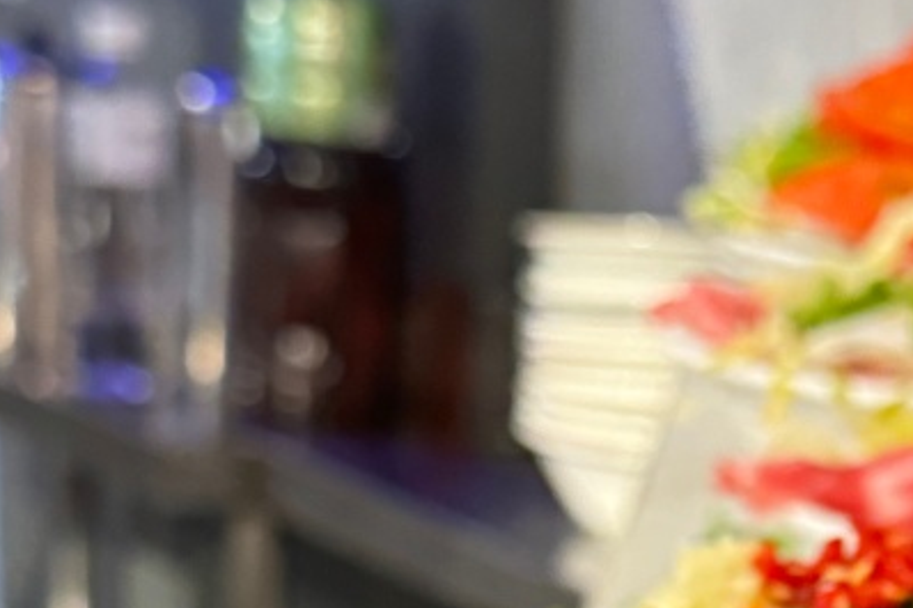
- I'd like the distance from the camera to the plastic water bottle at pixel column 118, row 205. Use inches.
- It's about 74.9 inches away.
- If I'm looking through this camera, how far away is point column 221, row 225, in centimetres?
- It's 182.5 centimetres away.
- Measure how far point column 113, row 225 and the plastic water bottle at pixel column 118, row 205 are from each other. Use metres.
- Just about 0.017 metres.
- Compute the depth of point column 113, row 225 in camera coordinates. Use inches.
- Maybe 75.5 inches.
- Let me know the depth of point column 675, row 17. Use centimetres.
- 217.9 centimetres or so.
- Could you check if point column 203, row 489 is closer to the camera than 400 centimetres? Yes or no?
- yes
